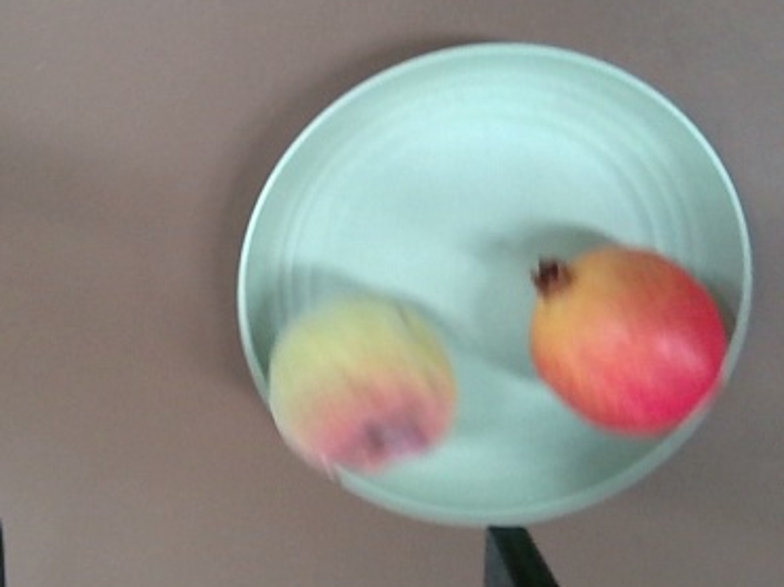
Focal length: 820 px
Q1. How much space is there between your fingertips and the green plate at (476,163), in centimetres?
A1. Approximately 24.2 cm.

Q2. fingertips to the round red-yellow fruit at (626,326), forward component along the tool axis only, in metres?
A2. Approximately 0.158 m.

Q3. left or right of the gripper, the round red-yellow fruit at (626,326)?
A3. Right.

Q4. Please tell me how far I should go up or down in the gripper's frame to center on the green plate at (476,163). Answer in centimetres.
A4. 7.3 cm up.

